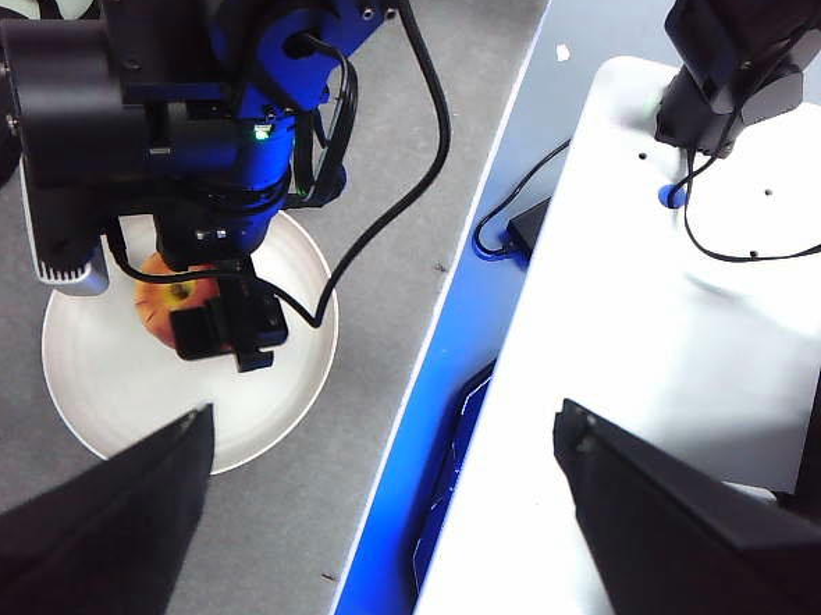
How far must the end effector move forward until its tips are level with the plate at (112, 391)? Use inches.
Something like 10.5 in.

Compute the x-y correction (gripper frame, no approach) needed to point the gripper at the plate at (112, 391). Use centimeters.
Move the gripper 18.6 cm left and 14.1 cm down.

